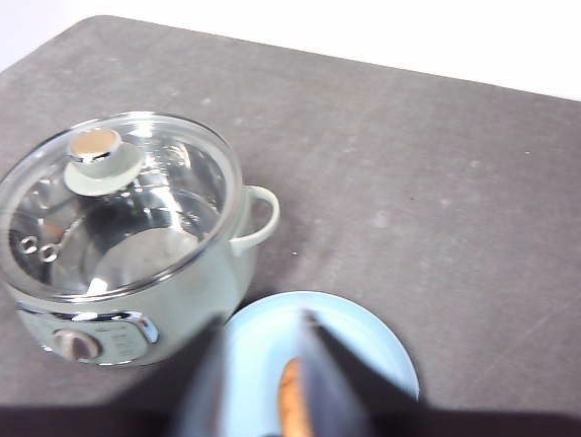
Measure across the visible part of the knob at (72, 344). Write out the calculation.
True span: about 4.0 cm
Opposite edges: (54, 341), (100, 350)
Span in the image = sqrt((100 - 54)^2 + (350 - 341)^2) = 47 px
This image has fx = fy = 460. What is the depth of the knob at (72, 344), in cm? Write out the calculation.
Distance from the camera = focal length * true span / span in the image = 460 * 4.0 / 47 = 39.1 cm
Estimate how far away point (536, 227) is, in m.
0.528
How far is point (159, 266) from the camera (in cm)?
51.8
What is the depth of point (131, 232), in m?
0.551
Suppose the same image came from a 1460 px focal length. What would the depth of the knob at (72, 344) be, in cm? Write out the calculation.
Distance from the camera = focal length * true span / span in the image = 1460 * 4.0 / 47 = 124.3 cm
